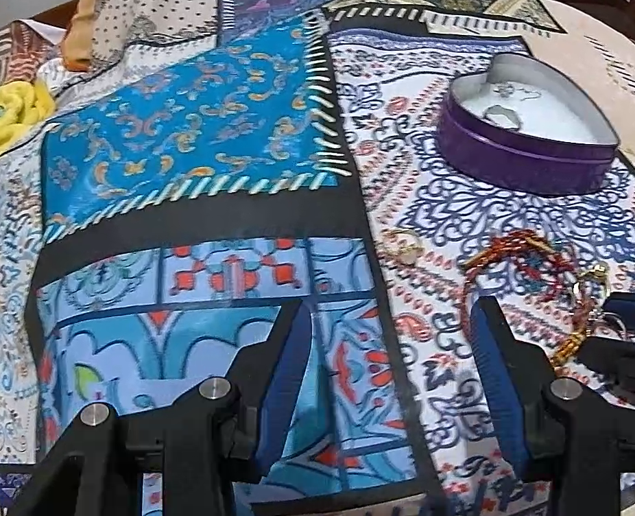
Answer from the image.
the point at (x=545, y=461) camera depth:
2.4 inches
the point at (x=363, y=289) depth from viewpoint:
7.3 inches
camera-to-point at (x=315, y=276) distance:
7.2 inches
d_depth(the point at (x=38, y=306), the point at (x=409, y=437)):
2.0 inches
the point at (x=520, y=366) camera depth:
3.3 inches
